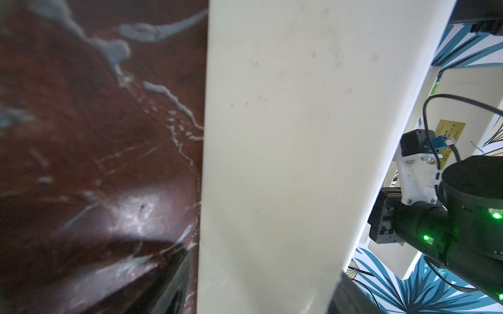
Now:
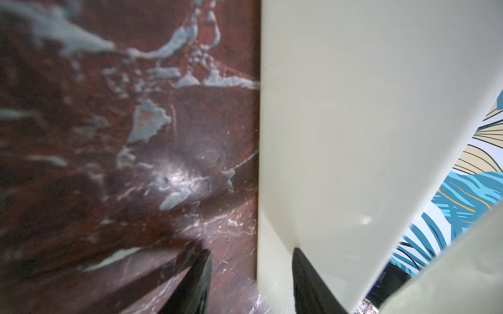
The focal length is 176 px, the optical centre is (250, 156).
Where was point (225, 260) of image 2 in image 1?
out of view
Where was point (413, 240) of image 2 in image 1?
[373, 269]
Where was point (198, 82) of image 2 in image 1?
[196, 244]
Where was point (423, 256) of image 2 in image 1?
[383, 285]
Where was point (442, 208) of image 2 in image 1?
hidden
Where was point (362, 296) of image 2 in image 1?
out of view
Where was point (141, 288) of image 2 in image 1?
out of view
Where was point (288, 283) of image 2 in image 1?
out of view
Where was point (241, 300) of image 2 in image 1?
out of view
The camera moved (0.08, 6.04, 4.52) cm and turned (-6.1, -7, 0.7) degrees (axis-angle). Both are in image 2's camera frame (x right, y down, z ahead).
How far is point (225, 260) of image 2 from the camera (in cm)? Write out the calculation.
Match in image 1: out of view, so can't triangulate
Estimated depth ≈ 11.6 cm
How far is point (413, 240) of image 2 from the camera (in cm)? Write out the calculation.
Match in image 1: (373, 269)
Lens distortion: small, but non-square pixels can throw off triangulation
Estimated depth ≈ 60.2 cm
